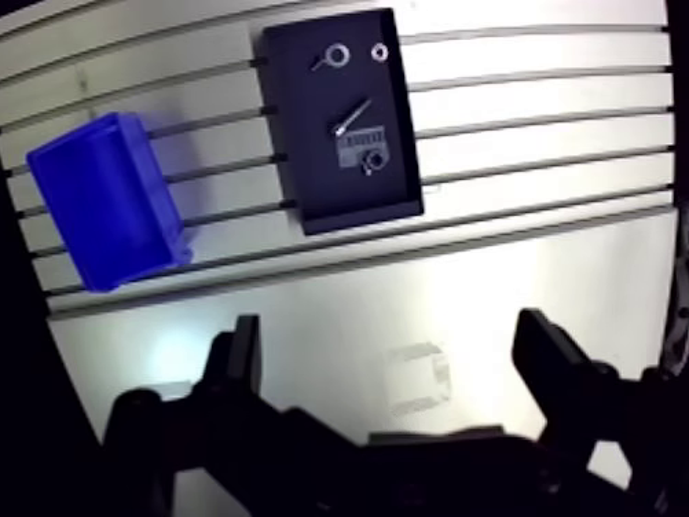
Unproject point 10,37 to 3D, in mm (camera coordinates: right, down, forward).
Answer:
(-352, -241, 446)

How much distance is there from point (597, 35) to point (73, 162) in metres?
0.590

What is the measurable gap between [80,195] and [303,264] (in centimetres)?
25.0

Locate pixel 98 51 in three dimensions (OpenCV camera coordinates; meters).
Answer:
(-0.249, -0.215, 0.470)

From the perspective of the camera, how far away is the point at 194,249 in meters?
0.551

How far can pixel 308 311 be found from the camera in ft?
1.901

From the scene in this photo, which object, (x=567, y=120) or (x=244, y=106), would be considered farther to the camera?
(x=567, y=120)

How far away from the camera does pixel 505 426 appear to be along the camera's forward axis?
0.672m

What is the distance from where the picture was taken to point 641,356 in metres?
0.659

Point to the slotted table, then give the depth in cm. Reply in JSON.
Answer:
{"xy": [541, 123], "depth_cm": 54.4}

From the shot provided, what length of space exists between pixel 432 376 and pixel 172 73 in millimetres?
452

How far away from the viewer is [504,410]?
2.165 feet

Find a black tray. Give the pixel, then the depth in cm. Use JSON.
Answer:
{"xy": [315, 179], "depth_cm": 53.4}

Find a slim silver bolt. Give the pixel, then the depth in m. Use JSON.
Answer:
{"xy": [352, 116], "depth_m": 0.507}

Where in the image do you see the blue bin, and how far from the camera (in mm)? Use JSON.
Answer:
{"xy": [109, 200], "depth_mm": 517}

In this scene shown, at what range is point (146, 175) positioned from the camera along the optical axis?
1.511 ft

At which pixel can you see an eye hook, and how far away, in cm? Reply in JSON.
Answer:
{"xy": [336, 57], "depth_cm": 49.3}

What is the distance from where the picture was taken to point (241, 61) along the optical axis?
1.601 feet

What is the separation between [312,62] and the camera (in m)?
0.491

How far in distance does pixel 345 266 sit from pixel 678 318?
0.487 meters

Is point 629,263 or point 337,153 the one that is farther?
point 629,263

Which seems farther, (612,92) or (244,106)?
(612,92)
